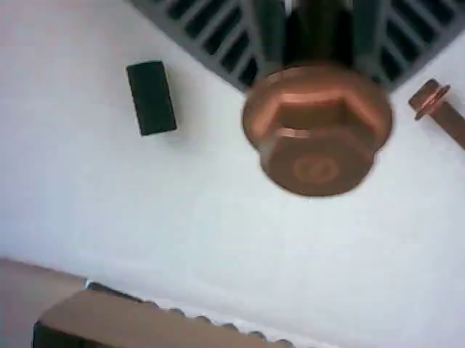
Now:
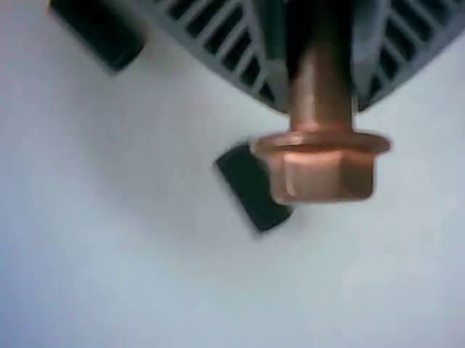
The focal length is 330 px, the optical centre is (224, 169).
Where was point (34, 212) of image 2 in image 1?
[122, 205]
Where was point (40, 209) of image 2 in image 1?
[126, 205]
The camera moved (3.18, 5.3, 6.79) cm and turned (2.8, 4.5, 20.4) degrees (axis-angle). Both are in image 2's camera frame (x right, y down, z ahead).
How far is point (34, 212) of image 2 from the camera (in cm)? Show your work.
In image 1: (122, 205)
Lens distortion: small
With the camera's turn undone = (122, 205) rotated by (-2.8, -4.5, -20.4) degrees = (115, 262)
Shift in x = 115 − 34 = 81 px
Pixels from centre = 115 − 224 = -109 px
Depth = (focal length × move right − pixels from centre × move ahead) / shift = (330 × 3.18 − (-109) × 6.79) / 81 = (1049.4 − (-740.11)) / 81 = 1789.51 / 81 = 22.1 cm
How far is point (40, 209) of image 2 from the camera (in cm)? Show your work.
In image 1: (126, 205)
Lens distortion: small
With the camera's turn undone = (126, 205) rotated by (-2.8, -4.5, -20.4) degrees = (119, 260)
Shift in x = 119 − 40 = 79 px
Pixels from centre = 119 − 224 = -105 px
Depth = (focal length × move right − pixels from centre × move ahead) / shift = (330 × 3.18 − (-105) × 6.79) / 79 = (1049.4 − (-712.95)) / 79 = 1762.35 / 79 = 22.3 cm
